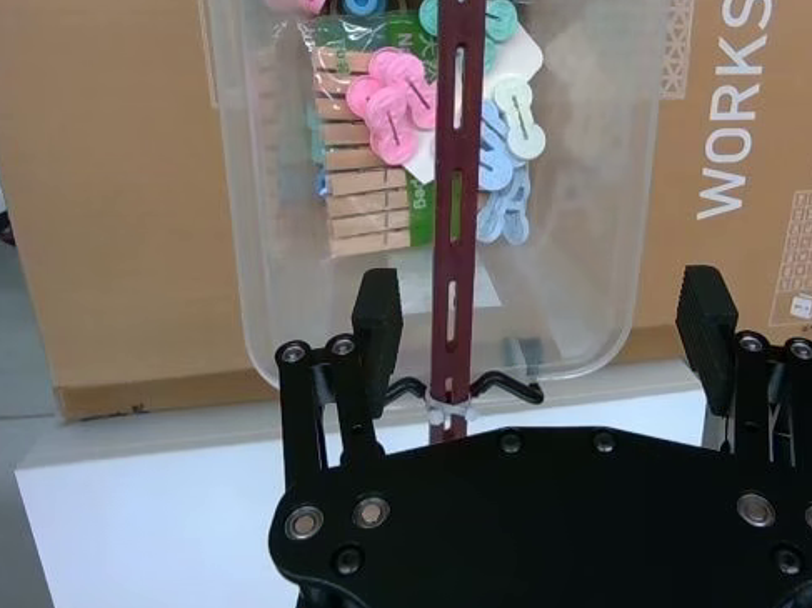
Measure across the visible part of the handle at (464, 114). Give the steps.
Physical span ≈ 1.8 cm
Opposite edges: (436, 113), (481, 115)
Apparent span = √((481 - 436)² + (115 - 113)²) = 45 px
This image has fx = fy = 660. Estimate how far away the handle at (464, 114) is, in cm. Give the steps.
Depth = focal length · physical span / apparent span = 660 · 1.8 / 45 = 26.4 cm
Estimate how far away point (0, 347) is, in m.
0.98
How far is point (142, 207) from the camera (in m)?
0.43
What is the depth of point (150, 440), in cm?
46.2
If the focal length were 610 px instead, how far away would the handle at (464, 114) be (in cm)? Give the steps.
Depth = focal length · physical span / apparent span = 610 · 1.8 / 45 = 24.4 cm
